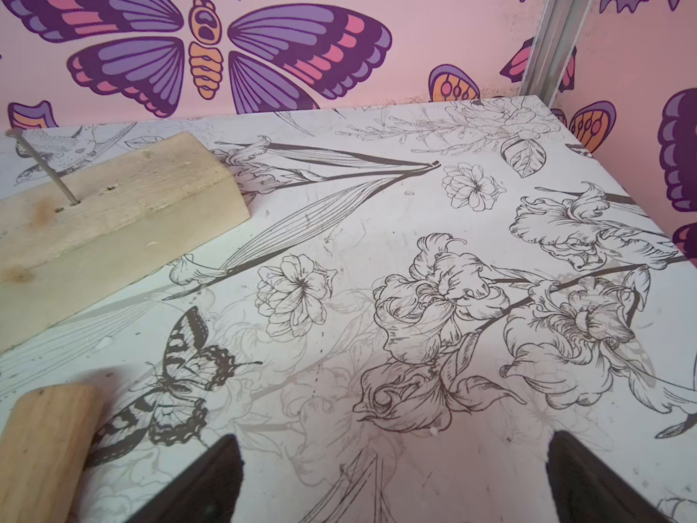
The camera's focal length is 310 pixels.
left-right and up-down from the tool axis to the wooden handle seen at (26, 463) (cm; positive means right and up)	(-16.1, -4.2)
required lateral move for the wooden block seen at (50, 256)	left
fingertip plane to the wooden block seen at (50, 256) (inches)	4.0
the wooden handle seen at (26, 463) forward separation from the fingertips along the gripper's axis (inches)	0.9
